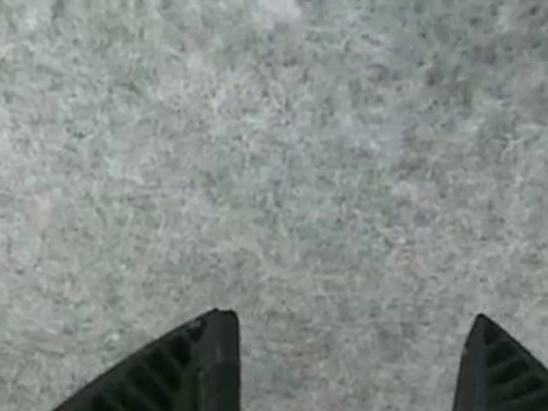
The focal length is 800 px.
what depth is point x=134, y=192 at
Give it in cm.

18.5

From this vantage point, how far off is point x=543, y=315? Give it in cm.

19.7

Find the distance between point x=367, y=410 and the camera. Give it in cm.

21.1

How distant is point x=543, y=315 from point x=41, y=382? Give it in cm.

12.9

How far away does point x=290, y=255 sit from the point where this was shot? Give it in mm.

191

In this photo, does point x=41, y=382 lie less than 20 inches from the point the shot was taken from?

yes

